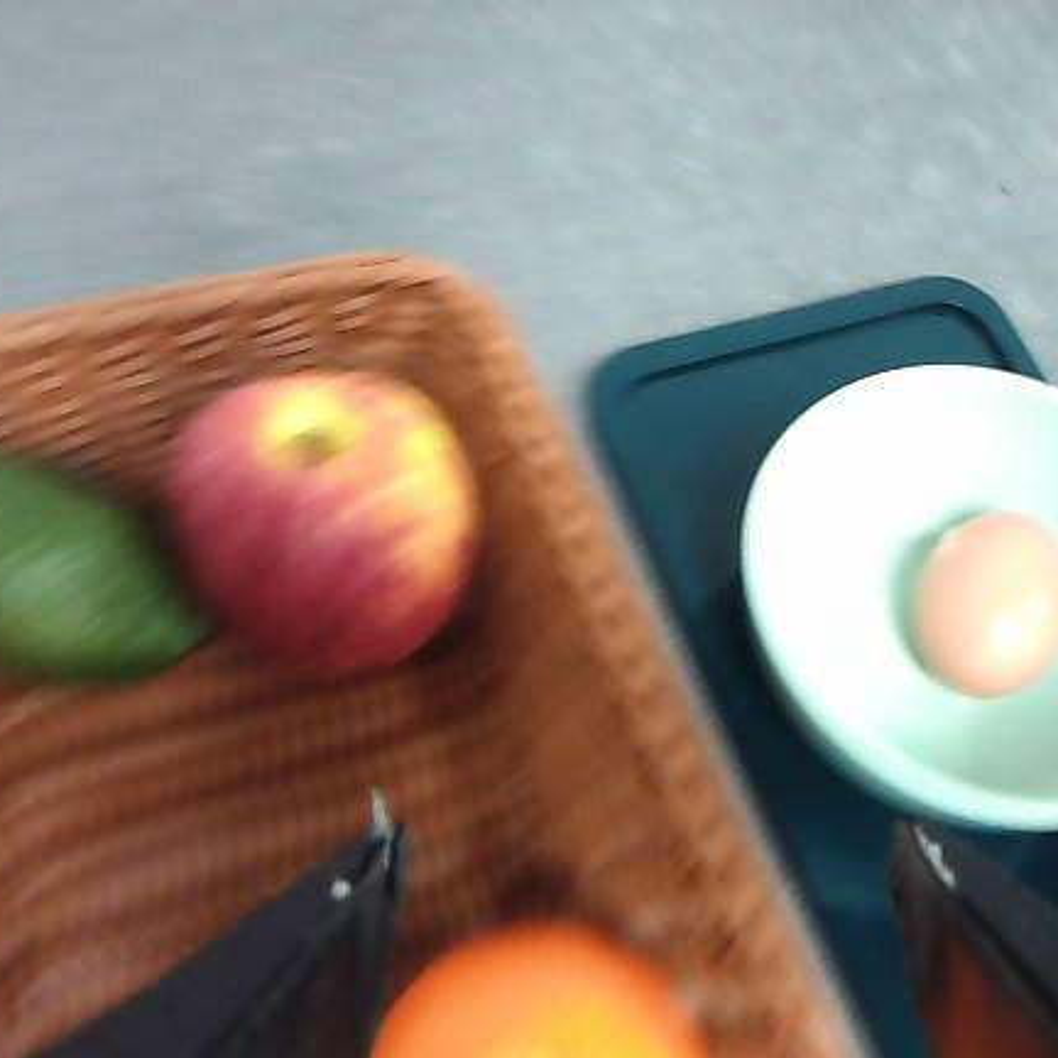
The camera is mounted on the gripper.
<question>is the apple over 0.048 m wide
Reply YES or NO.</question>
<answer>YES</answer>
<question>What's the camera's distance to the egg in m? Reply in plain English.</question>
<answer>I'd estimate 0.353 m.</answer>
